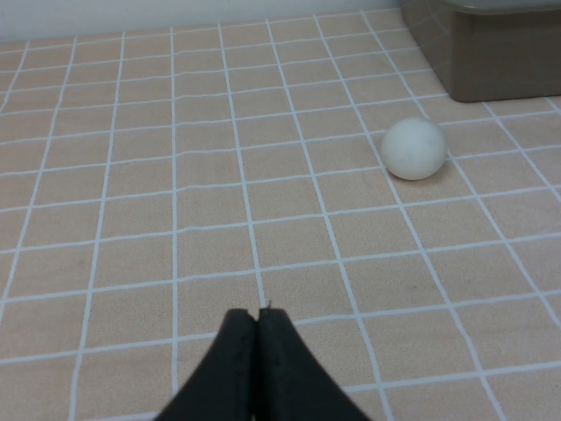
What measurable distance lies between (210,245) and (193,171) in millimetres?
74

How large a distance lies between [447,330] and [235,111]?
24.0 cm

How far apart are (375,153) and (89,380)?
0.242 m

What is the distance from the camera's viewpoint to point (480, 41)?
379 mm

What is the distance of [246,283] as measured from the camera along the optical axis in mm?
297

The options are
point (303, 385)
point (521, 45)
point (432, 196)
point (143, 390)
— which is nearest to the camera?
point (303, 385)

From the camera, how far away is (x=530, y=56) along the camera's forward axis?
392mm

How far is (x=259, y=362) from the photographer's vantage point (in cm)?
9.3

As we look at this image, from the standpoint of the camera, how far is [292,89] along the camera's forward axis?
1.485 feet

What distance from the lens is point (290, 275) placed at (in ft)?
0.991

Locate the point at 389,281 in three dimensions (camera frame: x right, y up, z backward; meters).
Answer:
(0.060, -0.040, -0.299)

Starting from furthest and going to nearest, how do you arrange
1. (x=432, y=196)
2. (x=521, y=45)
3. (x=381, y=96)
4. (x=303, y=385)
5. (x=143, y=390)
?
(x=381, y=96), (x=521, y=45), (x=432, y=196), (x=143, y=390), (x=303, y=385)

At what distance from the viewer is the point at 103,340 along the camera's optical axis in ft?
0.880

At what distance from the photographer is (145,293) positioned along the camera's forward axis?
291mm

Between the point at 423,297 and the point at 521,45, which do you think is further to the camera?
the point at 521,45

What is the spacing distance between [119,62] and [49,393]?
333 millimetres

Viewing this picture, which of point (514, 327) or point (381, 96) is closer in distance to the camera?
point (514, 327)

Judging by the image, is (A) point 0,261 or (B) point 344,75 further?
(B) point 344,75

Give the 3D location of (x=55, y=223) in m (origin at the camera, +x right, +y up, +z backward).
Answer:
(-0.143, -0.008, -0.331)

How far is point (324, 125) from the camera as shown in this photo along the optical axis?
0.413m

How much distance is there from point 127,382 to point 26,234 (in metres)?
0.131

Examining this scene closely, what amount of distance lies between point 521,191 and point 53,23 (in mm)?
450

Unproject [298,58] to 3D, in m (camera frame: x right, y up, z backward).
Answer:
(0.016, 0.140, -0.493)
